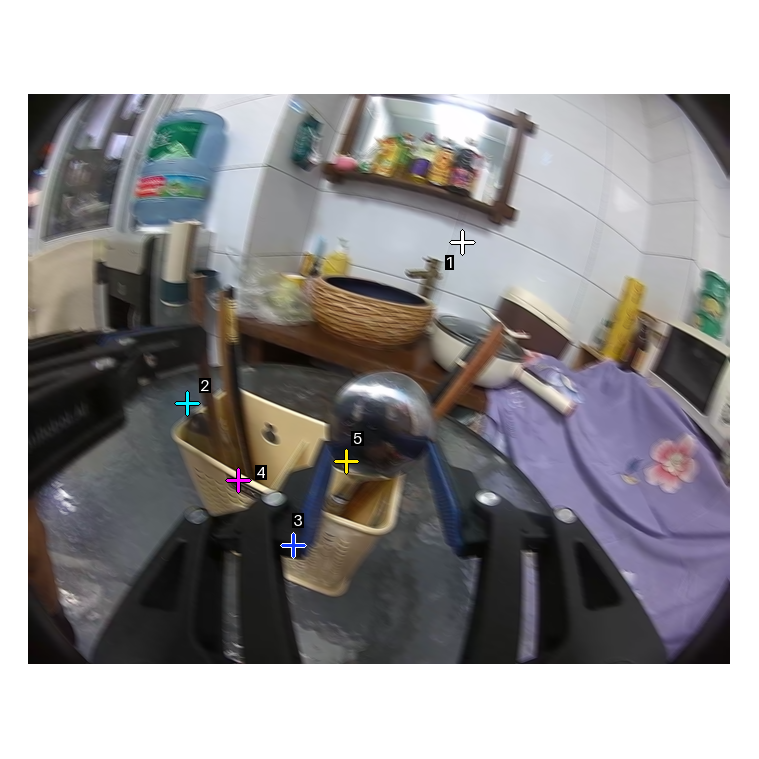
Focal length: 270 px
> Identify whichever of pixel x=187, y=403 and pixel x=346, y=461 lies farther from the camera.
pixel x=187, y=403
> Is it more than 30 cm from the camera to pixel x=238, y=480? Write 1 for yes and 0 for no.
0
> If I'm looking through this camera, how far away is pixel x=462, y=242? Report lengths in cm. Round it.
92
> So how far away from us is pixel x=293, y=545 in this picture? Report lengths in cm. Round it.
6
